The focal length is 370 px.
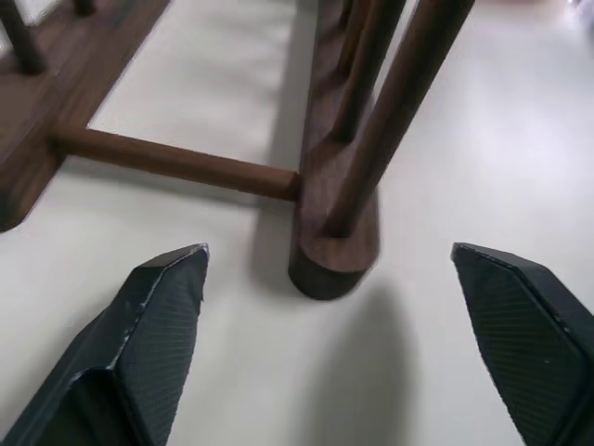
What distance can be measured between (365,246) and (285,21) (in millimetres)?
157

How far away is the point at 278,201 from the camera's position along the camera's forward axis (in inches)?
5.12

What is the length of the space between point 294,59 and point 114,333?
0.165 m

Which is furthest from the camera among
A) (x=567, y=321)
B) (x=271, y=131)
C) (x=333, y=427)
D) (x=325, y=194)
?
(x=271, y=131)

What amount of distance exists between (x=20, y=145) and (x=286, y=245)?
0.085 meters

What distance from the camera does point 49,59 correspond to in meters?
0.131

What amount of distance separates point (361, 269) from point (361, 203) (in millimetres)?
19

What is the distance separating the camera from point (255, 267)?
0.115 m

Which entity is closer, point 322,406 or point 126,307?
point 126,307

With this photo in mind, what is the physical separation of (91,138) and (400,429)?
0.129 meters

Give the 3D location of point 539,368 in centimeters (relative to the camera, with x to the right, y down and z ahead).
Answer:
(4.4, 2.6, 6.5)

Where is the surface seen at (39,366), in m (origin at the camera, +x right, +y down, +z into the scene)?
(-0.062, 0.034, 0.088)

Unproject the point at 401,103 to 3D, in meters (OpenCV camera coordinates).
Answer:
(0.020, -0.024, 0.071)

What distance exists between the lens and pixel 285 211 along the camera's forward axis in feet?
0.424

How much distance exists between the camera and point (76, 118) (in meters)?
0.132

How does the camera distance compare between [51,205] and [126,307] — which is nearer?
[126,307]

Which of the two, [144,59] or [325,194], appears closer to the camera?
[325,194]

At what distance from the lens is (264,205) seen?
0.421 feet

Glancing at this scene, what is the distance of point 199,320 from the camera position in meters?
0.102

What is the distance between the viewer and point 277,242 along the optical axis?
122 mm

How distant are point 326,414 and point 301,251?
0.043m

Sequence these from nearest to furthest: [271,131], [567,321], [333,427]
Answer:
[567,321] < [333,427] < [271,131]

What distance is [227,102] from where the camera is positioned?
15.6 centimetres
